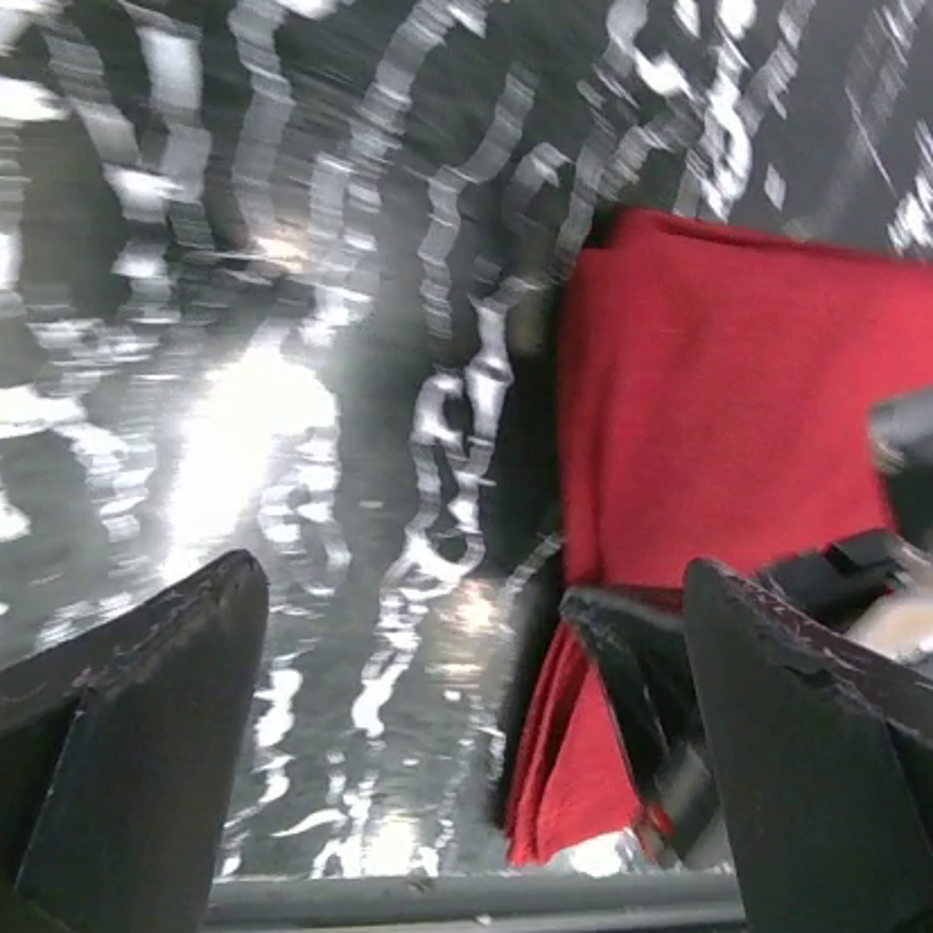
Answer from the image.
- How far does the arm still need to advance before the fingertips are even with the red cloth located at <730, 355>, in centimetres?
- about 15.1 centimetres
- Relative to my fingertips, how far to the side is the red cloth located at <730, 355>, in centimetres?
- 8.6 centimetres right
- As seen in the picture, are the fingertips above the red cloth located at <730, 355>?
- no
